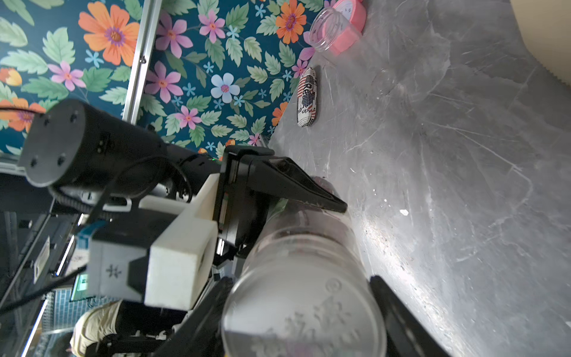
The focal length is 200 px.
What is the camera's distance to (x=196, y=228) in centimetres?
11.2

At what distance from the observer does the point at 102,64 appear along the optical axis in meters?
0.495

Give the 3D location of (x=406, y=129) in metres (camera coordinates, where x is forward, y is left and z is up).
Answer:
(0.347, -0.193, 0.072)

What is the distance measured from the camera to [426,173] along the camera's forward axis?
1.022 ft

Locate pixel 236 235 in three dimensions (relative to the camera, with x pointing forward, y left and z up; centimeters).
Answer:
(17.5, 5.1, -5.0)

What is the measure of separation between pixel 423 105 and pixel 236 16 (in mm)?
515

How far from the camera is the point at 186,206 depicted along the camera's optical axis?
127mm

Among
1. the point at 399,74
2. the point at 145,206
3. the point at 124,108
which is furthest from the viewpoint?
the point at 124,108

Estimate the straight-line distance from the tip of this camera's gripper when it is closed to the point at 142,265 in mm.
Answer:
74

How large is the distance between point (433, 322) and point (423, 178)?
187 millimetres

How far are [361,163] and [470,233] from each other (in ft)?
0.639

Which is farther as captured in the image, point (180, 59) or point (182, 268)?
point (180, 59)

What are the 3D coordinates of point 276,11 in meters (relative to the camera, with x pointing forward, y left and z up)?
(0.562, 0.052, 0.427)

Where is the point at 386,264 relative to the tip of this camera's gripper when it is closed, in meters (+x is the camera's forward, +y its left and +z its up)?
(0.236, -0.150, -0.089)

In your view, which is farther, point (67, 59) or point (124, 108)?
point (124, 108)

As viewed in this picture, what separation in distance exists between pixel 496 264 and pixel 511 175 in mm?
102

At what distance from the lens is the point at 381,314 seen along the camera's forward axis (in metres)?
0.074

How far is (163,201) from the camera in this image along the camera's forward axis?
12.9cm

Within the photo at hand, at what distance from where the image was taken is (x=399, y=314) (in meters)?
0.070

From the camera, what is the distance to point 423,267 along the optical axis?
11.44 inches

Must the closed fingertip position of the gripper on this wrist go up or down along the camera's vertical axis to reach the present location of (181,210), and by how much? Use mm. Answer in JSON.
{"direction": "up", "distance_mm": 29}

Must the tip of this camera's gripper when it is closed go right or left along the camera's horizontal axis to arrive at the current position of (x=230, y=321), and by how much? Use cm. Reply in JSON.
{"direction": "left", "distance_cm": 2.4}

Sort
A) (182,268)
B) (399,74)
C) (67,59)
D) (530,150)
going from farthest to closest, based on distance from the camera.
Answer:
1. (67,59)
2. (399,74)
3. (530,150)
4. (182,268)

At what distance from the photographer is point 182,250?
9.7 centimetres

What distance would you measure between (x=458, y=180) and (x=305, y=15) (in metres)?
0.578

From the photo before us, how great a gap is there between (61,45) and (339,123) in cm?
65.4
